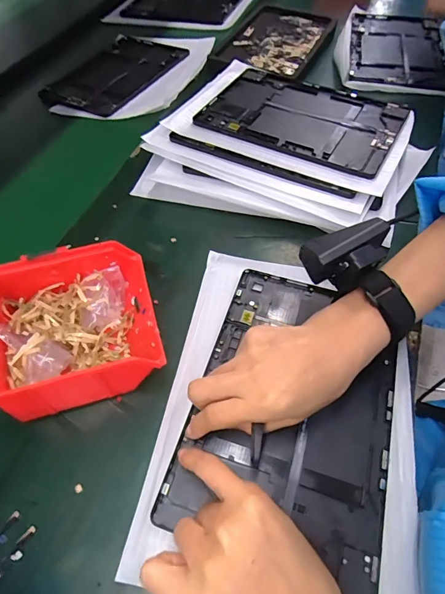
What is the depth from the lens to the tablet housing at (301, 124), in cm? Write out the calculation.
Opposite edges: (211, 99), (393, 145)
Physical size across the line of sight ≈ 24.2 cm
Size in the image = √((393 − 211)² + (145 − 99)²) = 188 px
Focal length ≈ 370 px
Depth = focal length × physical size ÷ size in the image = 370 × 24.2 ÷ 188 = 47.6 cm
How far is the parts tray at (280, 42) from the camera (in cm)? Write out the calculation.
Opposite edges: (211, 58), (335, 24)
Physical size across the line of sight ≈ 22.9 cm
Size in the image = √((335 − 211)² + (58 − 24)²) = 129 px
Depth = focal length × physical size ÷ size in the image = 370 × 22.9 ÷ 129 = 65.7 cm
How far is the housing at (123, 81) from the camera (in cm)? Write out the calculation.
Opposite edges: (39, 96), (188, 52)
Physical size across the line of sight ≈ 27.2 cm
Size in the image = √((188 − 39)² + (96 − 52)²) = 155 px
Depth = focal length × physical size ÷ size in the image = 370 × 27.2 ÷ 155 = 64.9 cm
